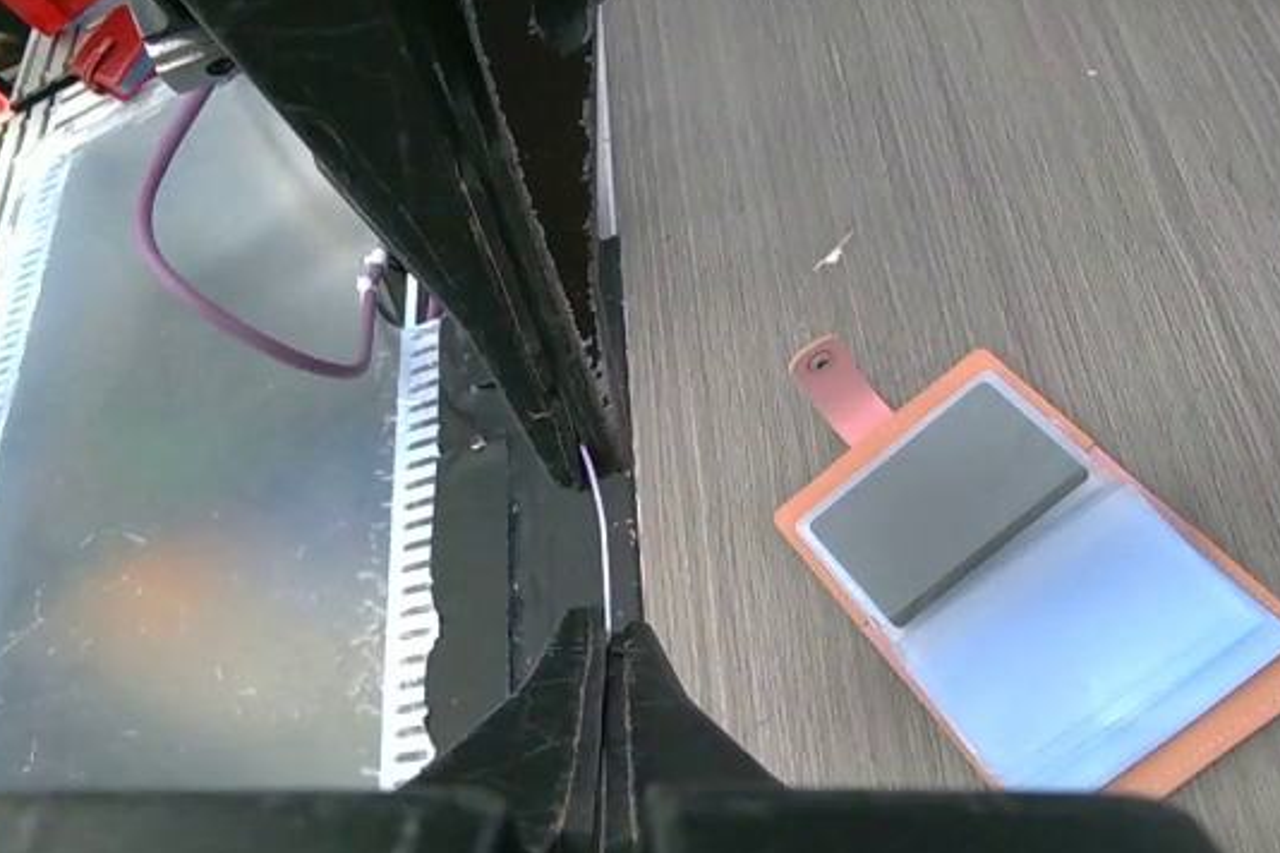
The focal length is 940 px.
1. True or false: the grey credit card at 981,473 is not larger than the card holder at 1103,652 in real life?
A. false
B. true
B.
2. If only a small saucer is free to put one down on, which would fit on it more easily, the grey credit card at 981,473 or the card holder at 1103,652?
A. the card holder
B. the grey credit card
B.
